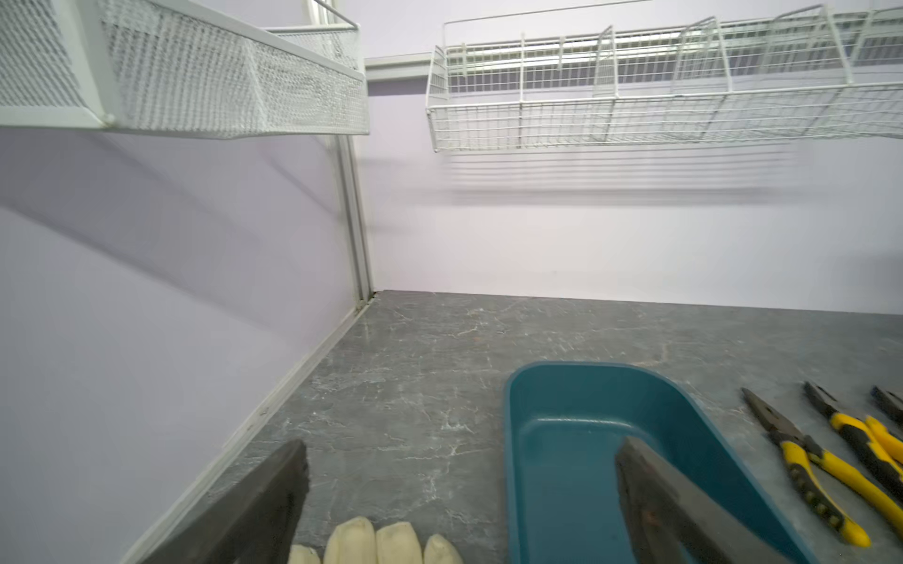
Prompt: Which way should I jog the tool to line it up with the pliers at (801, 449), left or right?
Options: right | left
Response: right

Prompt: Give the along-axis distance from the fingertip plane to the pliers at (801, 449).
Options: 2.3 inches | 5.1 inches | 1.1 inches
Response: 5.1 inches

